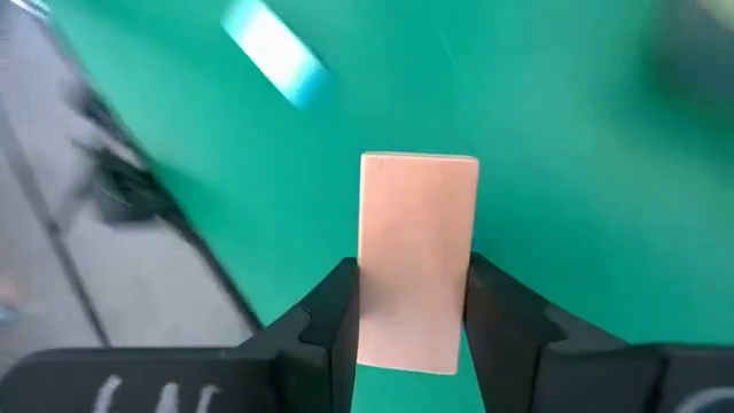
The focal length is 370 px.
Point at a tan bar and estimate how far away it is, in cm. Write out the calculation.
Pixel: (416, 187)
Endpoints: (409, 369), (420, 154)
Size in pixels = √((420 − 409)² + (369 − 154)²) = 215 px
Actual size ≈ 5.9 cm
Depth = focal length × actual size / size in pixels = 370 × 5.9 / 215 = 10.2 cm
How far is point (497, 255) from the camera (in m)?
0.18
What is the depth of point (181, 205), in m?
0.29
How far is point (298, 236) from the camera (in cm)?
23.8
